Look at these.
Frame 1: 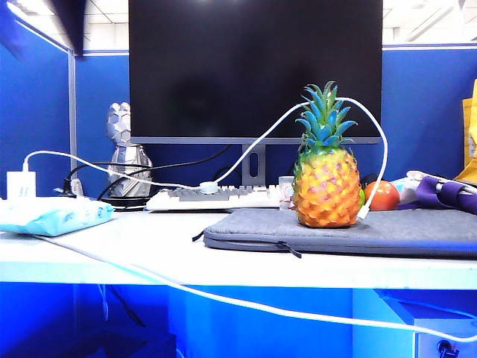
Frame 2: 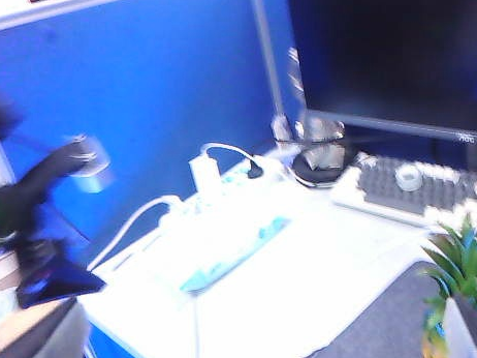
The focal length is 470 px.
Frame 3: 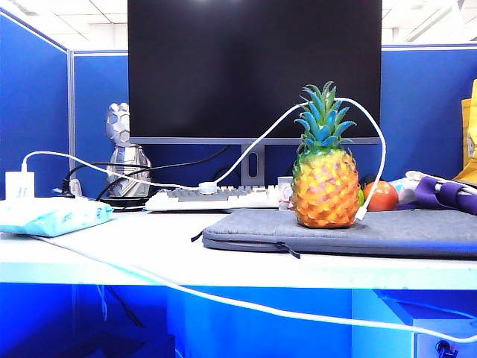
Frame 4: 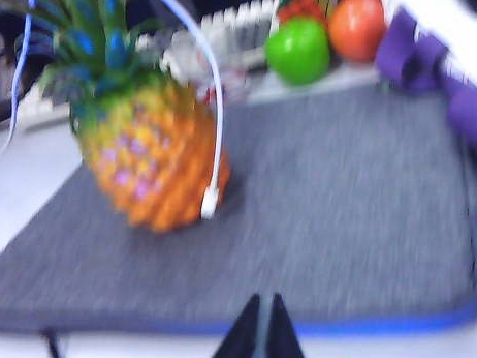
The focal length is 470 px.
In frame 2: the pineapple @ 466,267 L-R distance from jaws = 153 mm to the right
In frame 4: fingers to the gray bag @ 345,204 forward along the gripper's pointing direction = 196 mm
